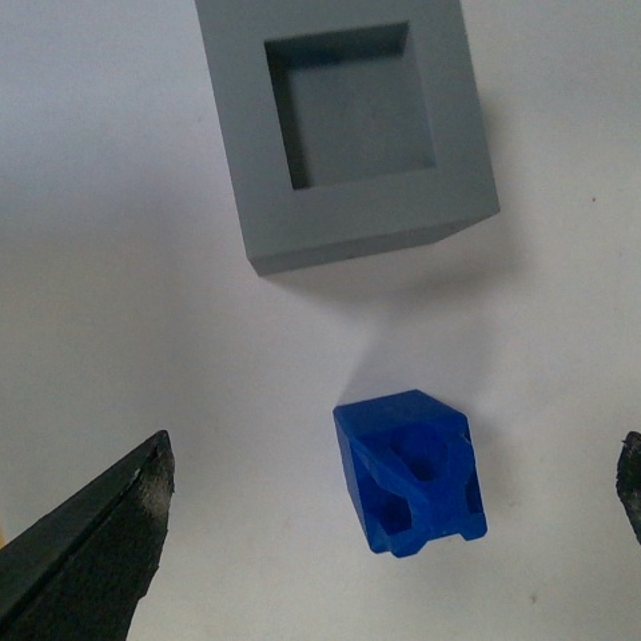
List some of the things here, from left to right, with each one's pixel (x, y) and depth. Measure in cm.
gray square block: [351, 128], 19.3 cm
blue plastic block: [407, 458], 19.6 cm

